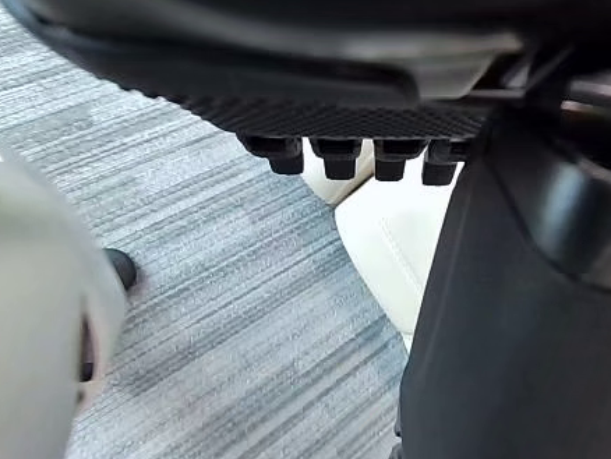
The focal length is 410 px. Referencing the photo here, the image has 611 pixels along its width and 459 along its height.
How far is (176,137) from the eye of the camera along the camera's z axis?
1.990ft

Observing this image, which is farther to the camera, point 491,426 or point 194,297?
point 194,297

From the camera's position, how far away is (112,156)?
1.918 ft

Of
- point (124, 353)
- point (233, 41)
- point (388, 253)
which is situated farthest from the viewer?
point (124, 353)

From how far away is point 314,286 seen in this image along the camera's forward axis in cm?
61.6

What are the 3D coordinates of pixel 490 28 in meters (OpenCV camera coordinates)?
(0.019, -0.021, 0.041)

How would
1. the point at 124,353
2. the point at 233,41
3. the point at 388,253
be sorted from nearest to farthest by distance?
the point at 233,41 < the point at 388,253 < the point at 124,353

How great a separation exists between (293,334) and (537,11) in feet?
1.926

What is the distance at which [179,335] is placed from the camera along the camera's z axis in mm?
569

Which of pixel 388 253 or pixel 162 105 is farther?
pixel 162 105

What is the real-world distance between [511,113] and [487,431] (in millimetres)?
43

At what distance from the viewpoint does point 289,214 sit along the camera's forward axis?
62.5 cm

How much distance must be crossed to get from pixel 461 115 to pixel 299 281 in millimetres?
560

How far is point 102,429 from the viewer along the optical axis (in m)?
0.535

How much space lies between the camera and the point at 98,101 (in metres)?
0.591

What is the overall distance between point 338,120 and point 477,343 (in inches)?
1.79

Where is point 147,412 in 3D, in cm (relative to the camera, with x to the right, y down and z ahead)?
(-19.0, 22.4, 54.8)

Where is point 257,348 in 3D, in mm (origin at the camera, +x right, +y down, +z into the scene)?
(-64, 163, 586)

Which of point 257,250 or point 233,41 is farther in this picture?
point 257,250

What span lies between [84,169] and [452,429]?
1.979 ft

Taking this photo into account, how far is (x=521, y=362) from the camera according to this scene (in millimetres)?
48

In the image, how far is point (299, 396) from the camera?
1.924ft

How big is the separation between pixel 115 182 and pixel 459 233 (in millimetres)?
588
